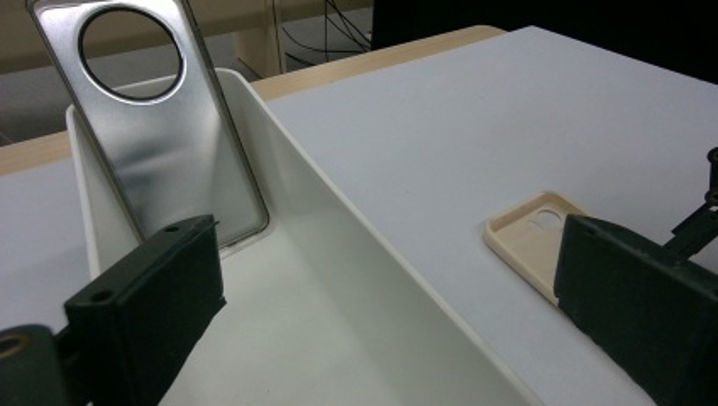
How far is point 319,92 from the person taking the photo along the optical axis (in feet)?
1.41

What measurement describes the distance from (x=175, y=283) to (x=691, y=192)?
0.41 meters

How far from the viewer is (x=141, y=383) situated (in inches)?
2.49

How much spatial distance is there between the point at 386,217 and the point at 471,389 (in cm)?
17.2

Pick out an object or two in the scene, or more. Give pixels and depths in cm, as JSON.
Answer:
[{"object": "silver case", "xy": [153, 119], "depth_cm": 21.5}]

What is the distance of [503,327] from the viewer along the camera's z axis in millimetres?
218

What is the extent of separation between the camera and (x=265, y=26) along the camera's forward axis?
159.2cm

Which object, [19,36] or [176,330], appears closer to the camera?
[176,330]

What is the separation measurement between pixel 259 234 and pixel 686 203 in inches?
13.61

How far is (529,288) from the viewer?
9.40 inches

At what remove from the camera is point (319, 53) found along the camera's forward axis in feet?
6.92

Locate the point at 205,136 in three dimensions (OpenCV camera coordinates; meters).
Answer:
(-0.097, -0.043, 0.231)

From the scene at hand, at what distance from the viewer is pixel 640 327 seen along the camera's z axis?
6.8 cm

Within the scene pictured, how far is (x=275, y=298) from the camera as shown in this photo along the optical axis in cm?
22.6

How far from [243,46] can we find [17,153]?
177.1cm

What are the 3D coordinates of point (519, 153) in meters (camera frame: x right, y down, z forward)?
(0.154, -0.048, 0.352)

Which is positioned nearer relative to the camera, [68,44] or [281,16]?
[68,44]

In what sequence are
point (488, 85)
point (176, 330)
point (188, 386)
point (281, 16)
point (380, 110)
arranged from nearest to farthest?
point (176, 330), point (188, 386), point (380, 110), point (488, 85), point (281, 16)
